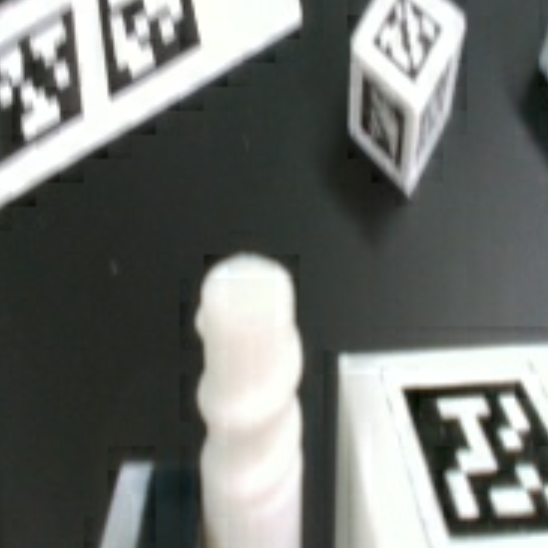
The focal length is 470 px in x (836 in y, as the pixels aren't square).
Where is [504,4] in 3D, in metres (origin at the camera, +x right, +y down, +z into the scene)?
(0.105, -0.069, 0.218)

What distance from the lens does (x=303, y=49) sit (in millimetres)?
225

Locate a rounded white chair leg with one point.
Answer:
(247,399)

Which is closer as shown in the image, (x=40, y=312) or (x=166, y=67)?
(x=40, y=312)

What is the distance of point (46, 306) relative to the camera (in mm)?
202

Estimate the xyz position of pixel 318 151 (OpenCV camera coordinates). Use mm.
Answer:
(20, -30, 208)

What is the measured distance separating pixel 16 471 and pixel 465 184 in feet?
0.622

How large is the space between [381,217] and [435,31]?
0.147 ft

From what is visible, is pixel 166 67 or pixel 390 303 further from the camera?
pixel 166 67

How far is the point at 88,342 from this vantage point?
0.195 metres

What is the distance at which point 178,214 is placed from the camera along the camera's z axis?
8.16 inches

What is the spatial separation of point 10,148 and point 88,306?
0.072 meters

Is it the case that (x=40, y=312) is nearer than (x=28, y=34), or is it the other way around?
(x=40, y=312)

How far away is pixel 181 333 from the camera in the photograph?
191 mm

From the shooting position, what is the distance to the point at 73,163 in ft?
0.727

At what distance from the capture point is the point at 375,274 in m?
0.189

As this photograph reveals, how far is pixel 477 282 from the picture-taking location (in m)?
0.184

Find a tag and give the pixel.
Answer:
(486, 459)
